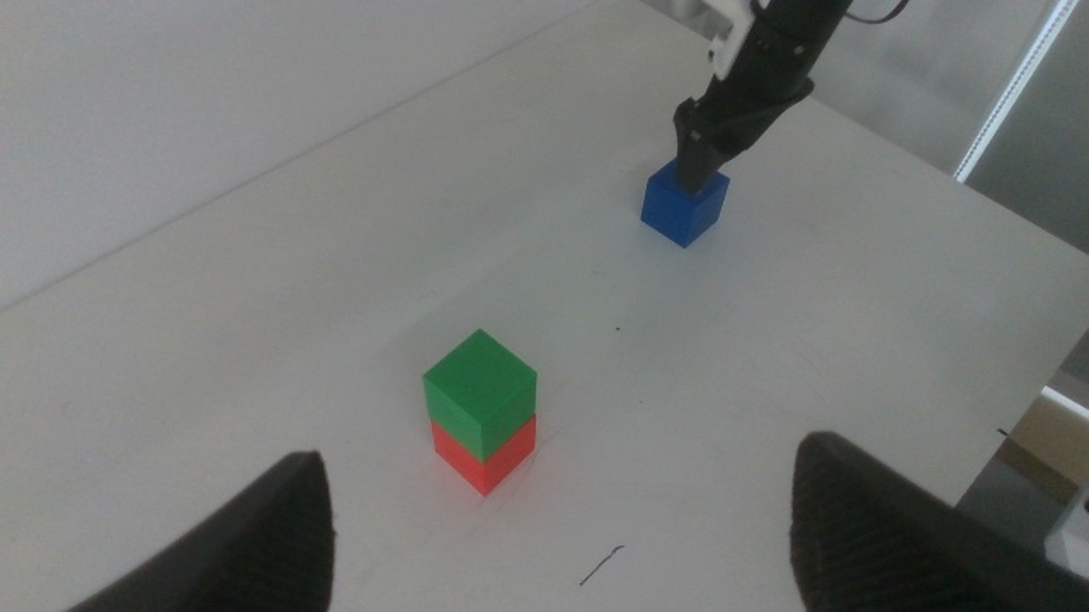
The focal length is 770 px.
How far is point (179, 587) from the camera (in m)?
0.079
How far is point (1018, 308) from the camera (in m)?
0.632
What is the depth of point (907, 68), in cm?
87.4
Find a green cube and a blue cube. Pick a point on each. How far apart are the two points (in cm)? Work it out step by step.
Green cube: at (478, 383), depth ≈ 46.1 cm
Blue cube: at (678, 213), depth ≈ 65.6 cm
Gap across the image ≈ 19.7 cm
Depth gap = 65.6 - 46.1 = 19.5 cm
Straight-line distance = sqrt(gap across the image^2 + depth gap^2) = sqrt(19.7^2 + 19.5^2) = 27.7 cm
